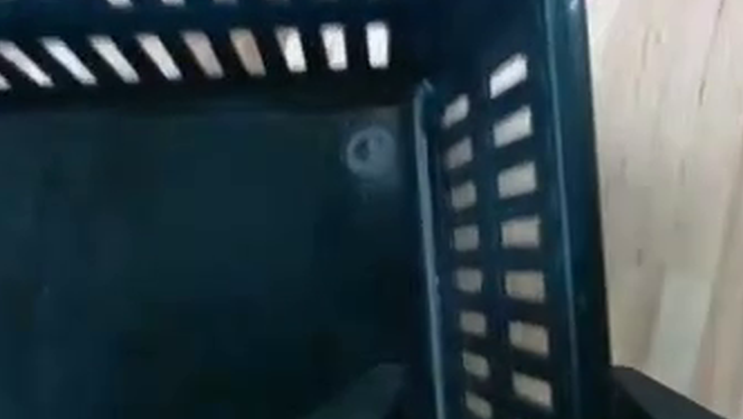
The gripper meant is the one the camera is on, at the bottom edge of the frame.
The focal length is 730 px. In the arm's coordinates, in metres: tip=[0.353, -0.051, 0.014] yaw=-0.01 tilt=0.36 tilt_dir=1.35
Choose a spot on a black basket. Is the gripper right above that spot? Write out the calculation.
Black basket: pixel (164, 131)
Going straight down, the gripper lands at: (517, 402)
Offset right in the image ≈ -0.058 m
Offset up in the image ≈ 0.044 m
Image right, in the arm's axes = (cos(yaw), sin(yaw)) = (cos(-0.01), sin(-0.01)) = (1.000, -0.010)
Image up, in the arm's axes = (-sin(yaw), cos(yaw)) = (0.010, 1.000)
Move = offset right * image right + offset up * image up = -0.058 * (1.000, -0.010) + 0.044 * (0.010, 1.000) = (-0.058, 0.045) m
Goal = tip + move = (0.353, -0.051) + (-0.058, 0.045) = (0.295, -0.006) m
Length of the move = sqrt((-0.058)^2 + 0.045^2) = 0.073 m
Lined up (within 0.02 m)? 0.073 >= 0.02, so no
